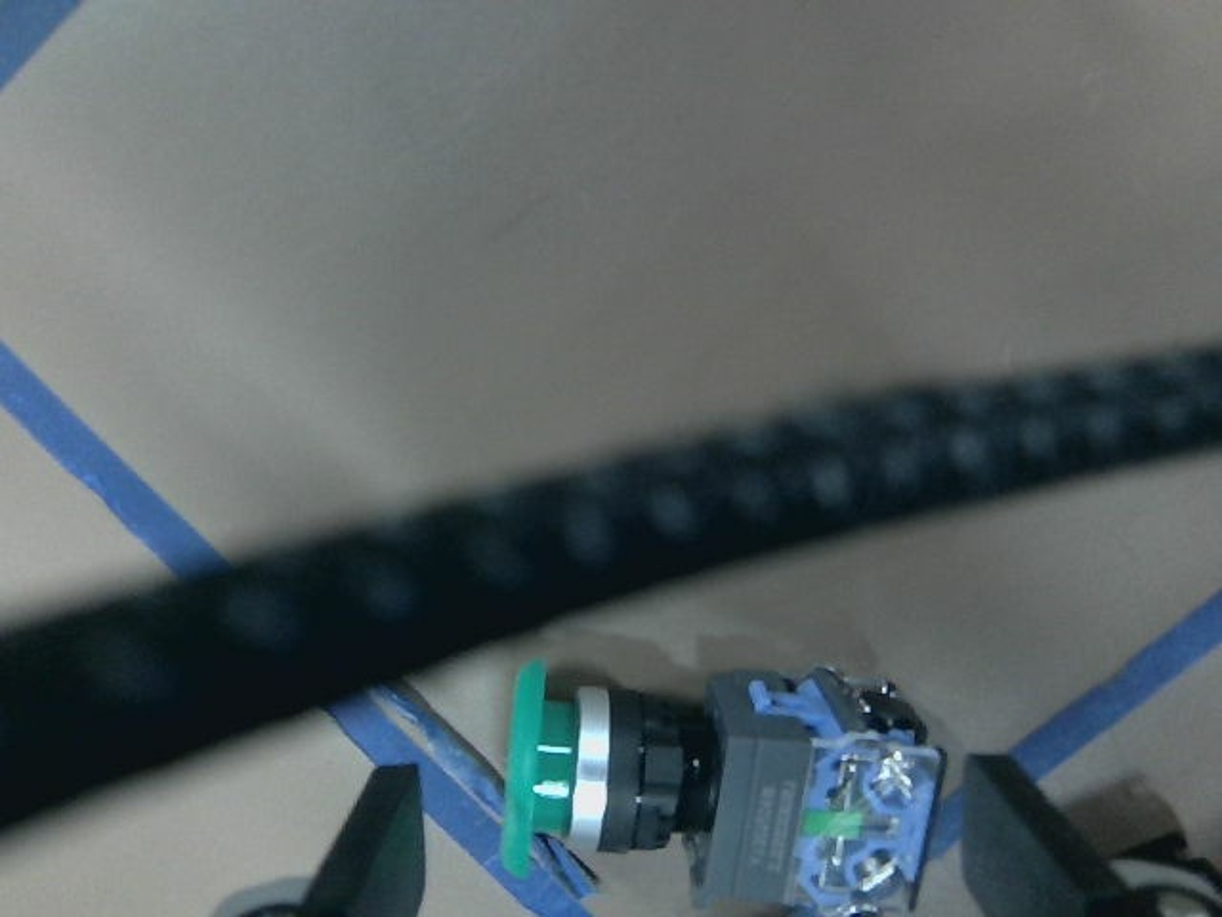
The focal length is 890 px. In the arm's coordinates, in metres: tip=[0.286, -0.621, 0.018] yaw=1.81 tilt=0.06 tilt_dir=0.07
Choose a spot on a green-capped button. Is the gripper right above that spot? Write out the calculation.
Green-capped button: at (715, 805)
Where the gripper would land: (684, 772)
Error right in the image: about 0.006 m
Error up in the image: about -0.007 m
Image right, in the arm's axes = (cos(yaw), sin(yaw)) = (cos(1.81), sin(1.81)) = (-0.237, 0.972)
Image up, in the arm's axes = (-sin(yaw), cos(yaw)) = (-0.972, -0.237)
Move = error right * image right + error up * image up = 0.006 * (-0.237, 0.972) + (-0.007) * (-0.972, -0.237) = (0.005, 0.007) m
Target = tip + move = (0.286, -0.621) + (0.005, 0.007) = (0.291, -0.614) m
Distance to move = sqrt(0.005^2 + 0.007^2) = 0.009 m
Lined up (within 0.02 m)? 0.009 < 0.02, so yes
